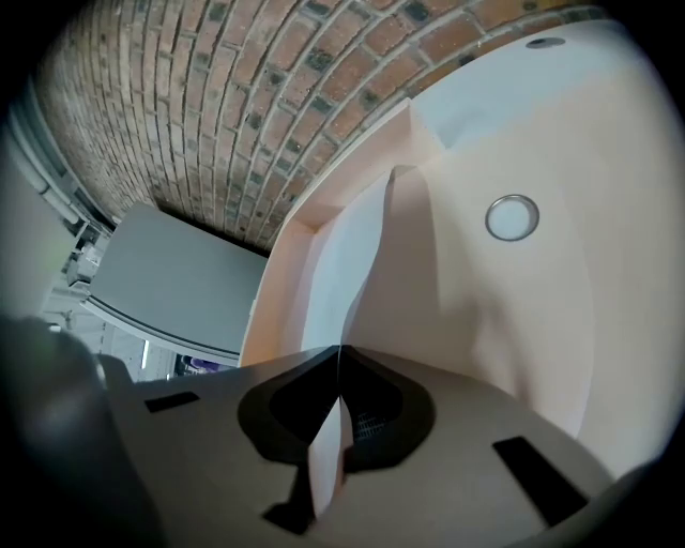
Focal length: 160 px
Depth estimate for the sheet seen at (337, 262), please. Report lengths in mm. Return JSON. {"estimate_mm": 171}
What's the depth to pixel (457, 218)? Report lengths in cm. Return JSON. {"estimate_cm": 8.7}
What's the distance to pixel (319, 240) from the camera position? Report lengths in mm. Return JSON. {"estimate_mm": 221}
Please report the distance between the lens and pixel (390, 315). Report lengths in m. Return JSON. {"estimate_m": 0.119}
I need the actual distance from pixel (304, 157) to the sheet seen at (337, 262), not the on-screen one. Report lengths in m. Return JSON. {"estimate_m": 0.348}
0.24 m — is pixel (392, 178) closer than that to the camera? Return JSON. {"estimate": true}
